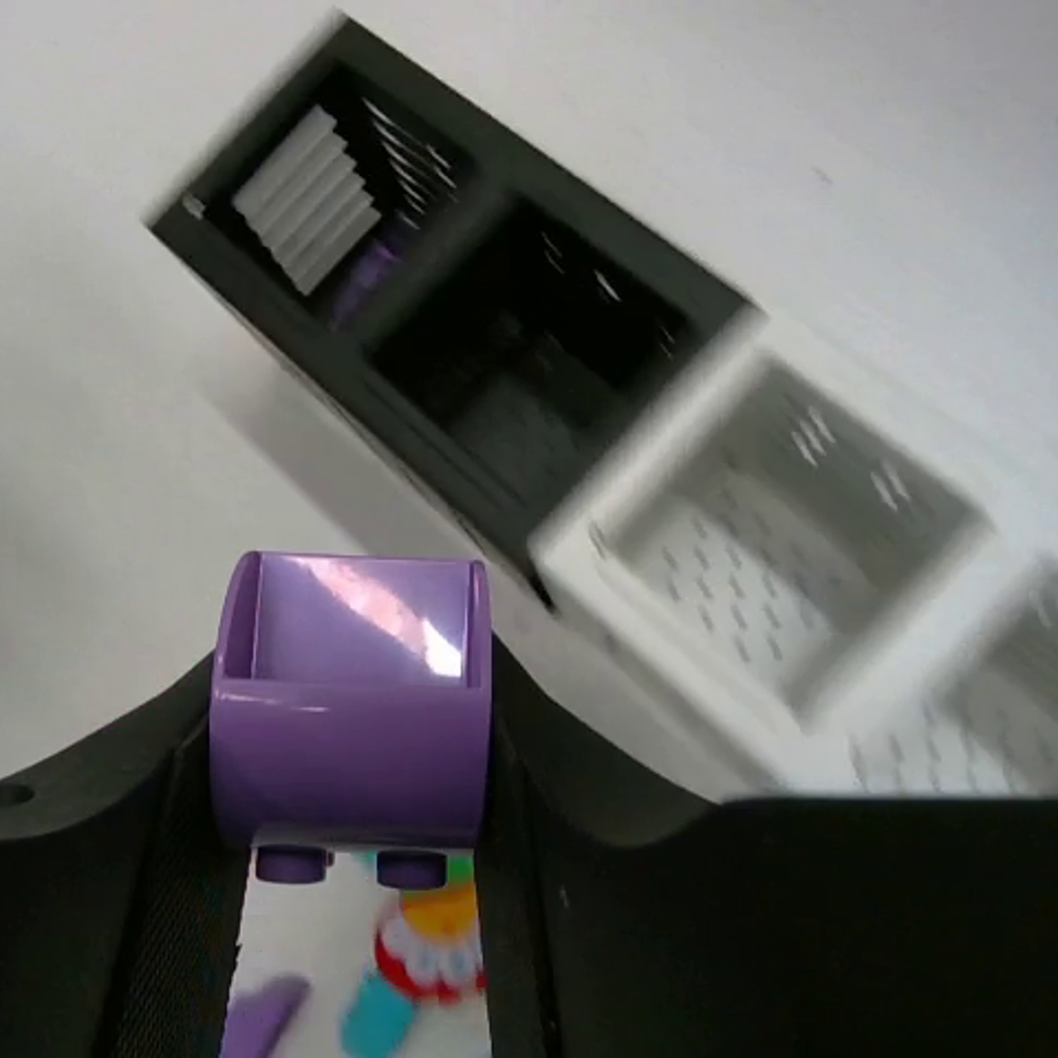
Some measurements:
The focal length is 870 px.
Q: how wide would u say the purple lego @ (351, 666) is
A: roughly 3.3 centimeters
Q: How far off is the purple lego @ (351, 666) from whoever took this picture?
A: roughly 11.5 centimeters
